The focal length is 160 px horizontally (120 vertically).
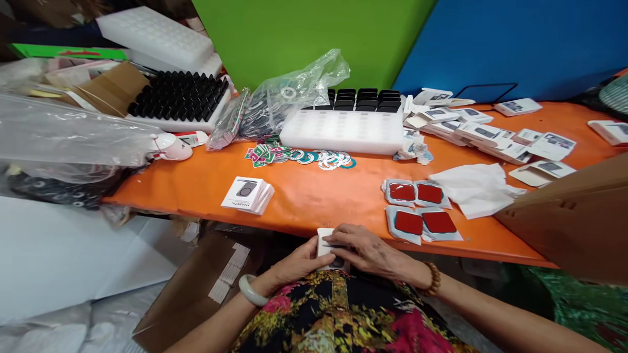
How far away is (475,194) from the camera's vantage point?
404mm

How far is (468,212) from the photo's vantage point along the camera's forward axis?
40.5 centimetres

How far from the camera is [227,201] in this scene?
31.7cm

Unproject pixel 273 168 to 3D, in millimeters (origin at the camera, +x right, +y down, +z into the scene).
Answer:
(-125, -31, 484)

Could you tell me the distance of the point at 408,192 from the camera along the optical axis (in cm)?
42.5

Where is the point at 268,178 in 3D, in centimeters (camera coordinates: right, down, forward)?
(-13.4, 1.0, 46.4)

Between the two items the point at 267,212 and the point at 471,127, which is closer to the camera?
the point at 267,212

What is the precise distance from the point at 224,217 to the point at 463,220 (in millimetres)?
566

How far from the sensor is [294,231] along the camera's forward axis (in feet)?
1.30

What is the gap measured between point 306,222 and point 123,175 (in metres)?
0.62

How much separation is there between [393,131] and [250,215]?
19.09 inches

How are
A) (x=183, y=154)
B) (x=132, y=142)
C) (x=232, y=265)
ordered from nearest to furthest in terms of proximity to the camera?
1. (x=132, y=142)
2. (x=183, y=154)
3. (x=232, y=265)

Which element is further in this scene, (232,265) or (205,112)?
(232,265)

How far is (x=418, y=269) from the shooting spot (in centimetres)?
24.4

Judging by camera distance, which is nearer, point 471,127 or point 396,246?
point 396,246

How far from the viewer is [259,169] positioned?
48.4 cm

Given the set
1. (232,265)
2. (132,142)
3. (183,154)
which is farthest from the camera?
(232,265)

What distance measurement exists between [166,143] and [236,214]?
1.131 feet

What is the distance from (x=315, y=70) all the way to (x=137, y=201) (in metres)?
0.70

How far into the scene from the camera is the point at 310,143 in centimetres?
50.6

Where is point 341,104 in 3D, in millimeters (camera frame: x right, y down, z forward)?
(85, -303, 526)

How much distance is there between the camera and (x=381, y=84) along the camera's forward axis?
1.786 ft

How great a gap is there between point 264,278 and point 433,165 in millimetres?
538
